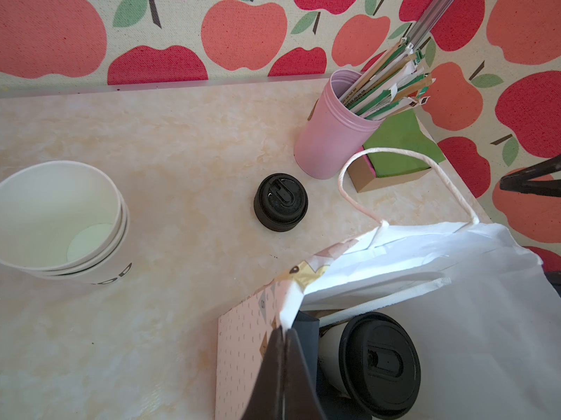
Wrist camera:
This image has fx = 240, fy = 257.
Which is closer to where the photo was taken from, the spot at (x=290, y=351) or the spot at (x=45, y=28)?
the spot at (x=290, y=351)
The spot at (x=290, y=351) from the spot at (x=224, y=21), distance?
53.0 centimeters
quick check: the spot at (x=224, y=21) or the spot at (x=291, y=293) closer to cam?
the spot at (x=291, y=293)
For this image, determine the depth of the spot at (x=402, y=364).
24.1 centimeters
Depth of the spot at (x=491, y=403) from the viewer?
20.3 centimeters
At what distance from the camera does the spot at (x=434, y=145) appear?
54.8 centimeters
